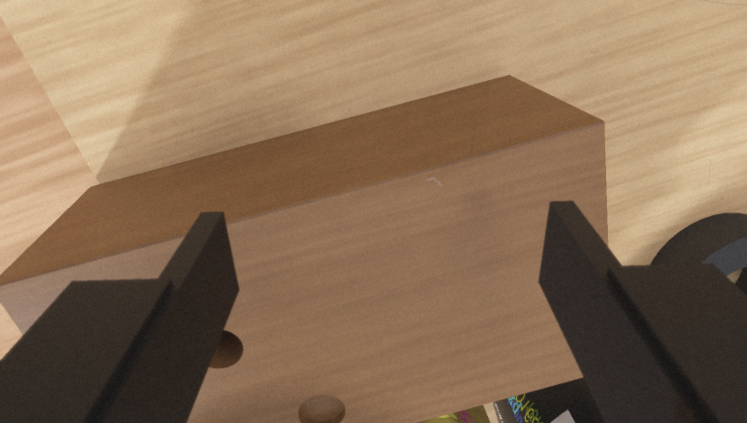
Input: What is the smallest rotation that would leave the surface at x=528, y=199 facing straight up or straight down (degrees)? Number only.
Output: 0
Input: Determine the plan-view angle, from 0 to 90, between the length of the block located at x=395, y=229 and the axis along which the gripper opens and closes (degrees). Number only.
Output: 11
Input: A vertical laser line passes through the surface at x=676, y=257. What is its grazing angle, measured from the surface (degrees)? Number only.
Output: 0
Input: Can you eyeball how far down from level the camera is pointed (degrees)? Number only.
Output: 64
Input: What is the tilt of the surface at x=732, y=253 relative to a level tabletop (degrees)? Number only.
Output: 0
